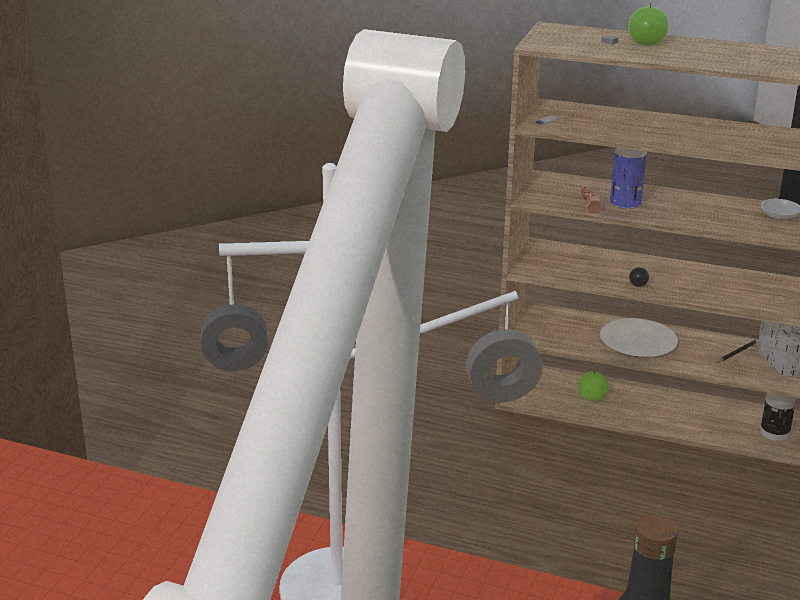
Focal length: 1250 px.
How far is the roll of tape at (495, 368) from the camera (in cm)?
116.3
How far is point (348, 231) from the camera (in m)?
0.72
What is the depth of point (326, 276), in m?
0.70
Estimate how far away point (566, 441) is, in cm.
278.3
